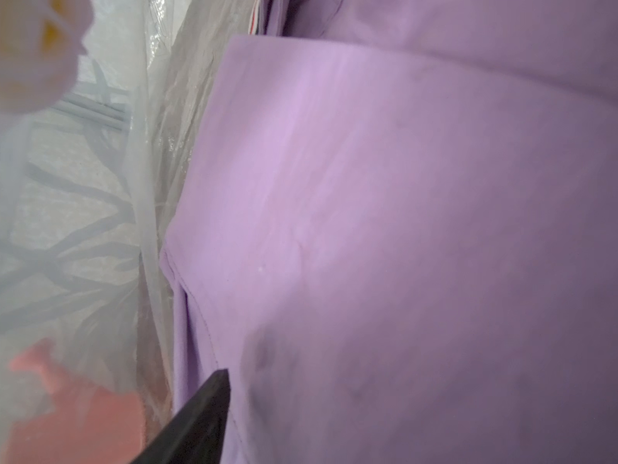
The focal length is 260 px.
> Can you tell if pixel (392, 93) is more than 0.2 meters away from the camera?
no
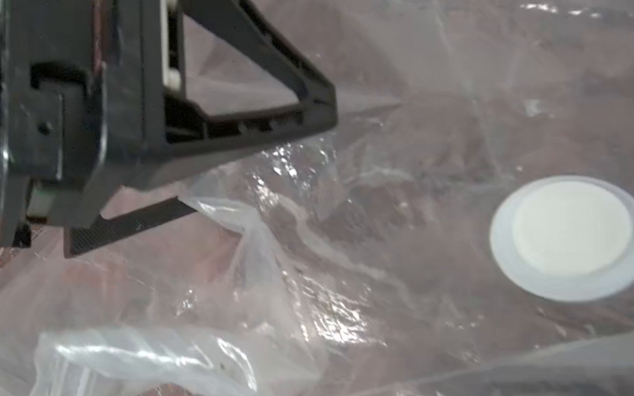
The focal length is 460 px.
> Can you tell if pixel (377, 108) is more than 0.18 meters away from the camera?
yes
